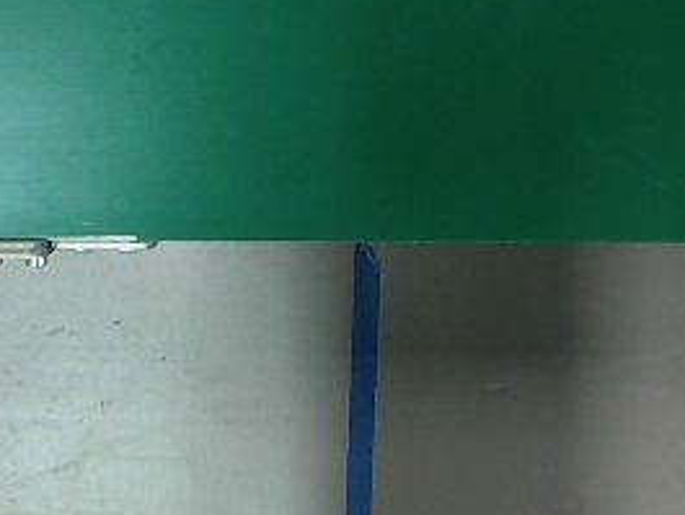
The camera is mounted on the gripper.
How far away does pixel 91,91 sit from the point where this was shot?
37.6 cm
quick check: pixel 334,384 or pixel 564,234 closer to cam?
Pixel 564,234
Give the depth of pixel 174,115 relative to the camera.
37.9 cm
Can you measure pixel 91,91 to pixel 414,446?
18.8 cm
Pixel 334,384 to pixel 174,115, how far?
13.4 cm
Give an estimate of the distance between pixel 430,293 and pixel 611,361.
7.4 cm
